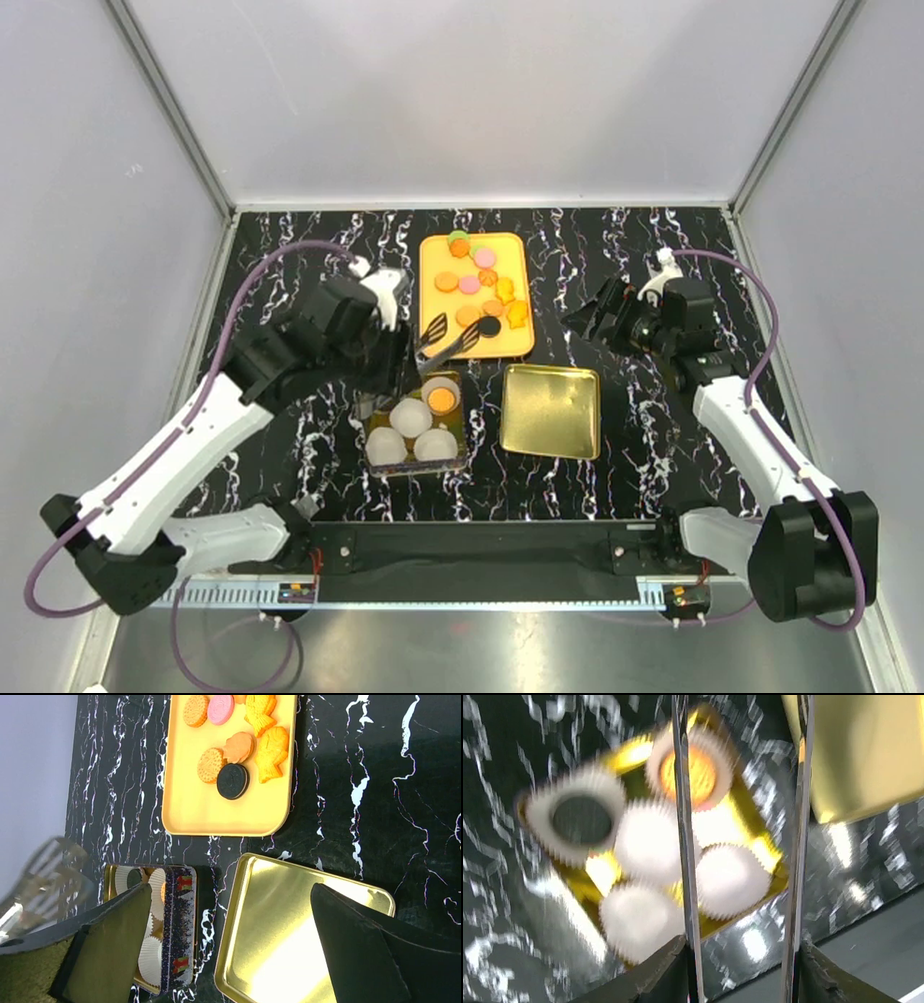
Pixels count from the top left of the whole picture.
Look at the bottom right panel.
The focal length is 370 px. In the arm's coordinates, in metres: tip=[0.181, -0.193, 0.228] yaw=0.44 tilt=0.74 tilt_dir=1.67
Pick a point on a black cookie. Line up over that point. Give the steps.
Black cookie: pixel (581, 818)
Where the gripper would land: (684, 882)
Offset right in the picture: about -0.082 m
Offset up in the picture: about 0.053 m
Picture right, in the arm's axes = (cos(yaw), sin(yaw)) = (cos(0.44), sin(0.44)) = (0.905, 0.426)
Picture up, in the arm's axes = (-sin(yaw), cos(yaw)) = (-0.426, 0.905)
Move = offset right * picture right + offset up * picture up = -0.082 * (0.905, 0.426) + 0.053 * (-0.426, 0.905) = (-0.097, 0.013) m
Goal = tip + move = (0.181, -0.193) + (-0.097, 0.013) = (0.084, -0.180) m
Distance to move = sqrt((-0.097)^2 + 0.013^2) = 0.098 m
Lined up before moving (within 0.02 m)? 0.098 >= 0.02, so no
